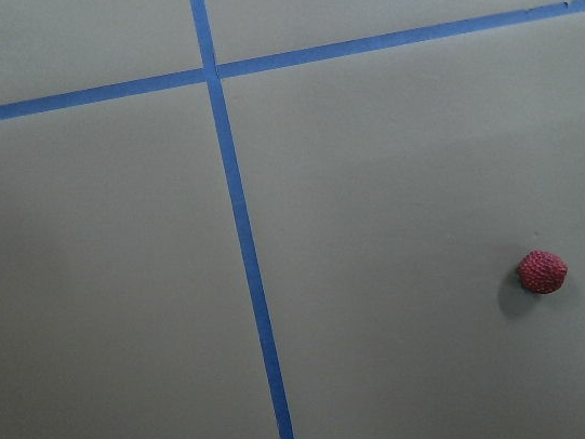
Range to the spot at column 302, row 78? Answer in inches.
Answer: 14.0 inches
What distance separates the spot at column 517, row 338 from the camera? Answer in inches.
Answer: 14.2 inches
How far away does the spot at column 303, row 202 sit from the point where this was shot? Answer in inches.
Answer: 14.0 inches
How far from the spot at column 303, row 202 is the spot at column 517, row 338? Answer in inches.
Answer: 7.2 inches
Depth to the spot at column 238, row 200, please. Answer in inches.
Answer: 13.9 inches
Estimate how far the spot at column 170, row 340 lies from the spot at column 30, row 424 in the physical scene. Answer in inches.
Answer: 4.3 inches
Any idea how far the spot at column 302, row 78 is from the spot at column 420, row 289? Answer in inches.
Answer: 6.8 inches
